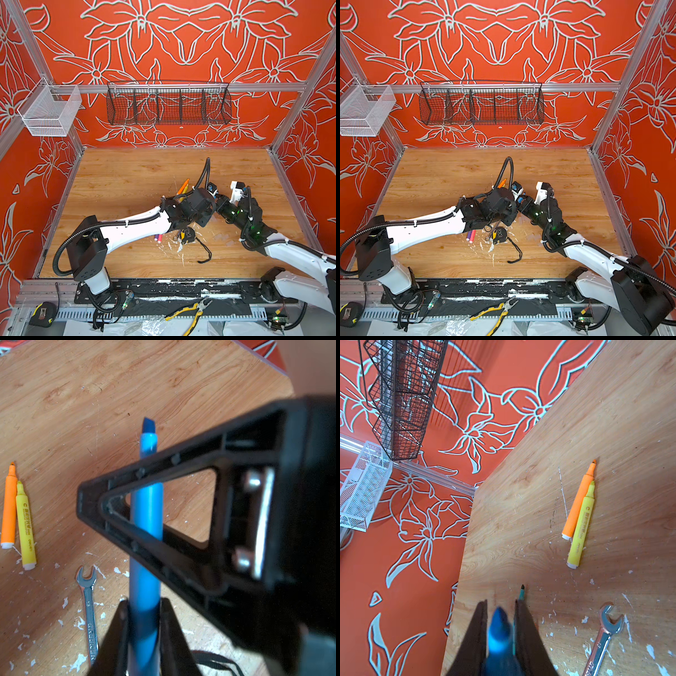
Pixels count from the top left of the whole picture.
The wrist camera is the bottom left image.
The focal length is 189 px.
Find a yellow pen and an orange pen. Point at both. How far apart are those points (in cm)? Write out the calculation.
Yellow pen: at (25, 529), depth ≈ 25.3 cm
Orange pen: at (9, 508), depth ≈ 26.3 cm
Gap in the image plane ≈ 3.9 cm
Depth gap = 26.3 - 25.3 = 1.0 cm
Straight-line distance = sqrt(gap in the image plane^2 + depth gap^2) = sqrt(3.9^2 + 1.0^2) = 4.0 cm
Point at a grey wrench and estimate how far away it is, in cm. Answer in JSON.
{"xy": [88, 607], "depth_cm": 23.2}
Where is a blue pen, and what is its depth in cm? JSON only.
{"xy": [146, 514], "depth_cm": 8.1}
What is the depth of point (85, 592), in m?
0.238
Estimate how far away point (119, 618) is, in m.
0.080
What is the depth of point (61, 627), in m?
0.228
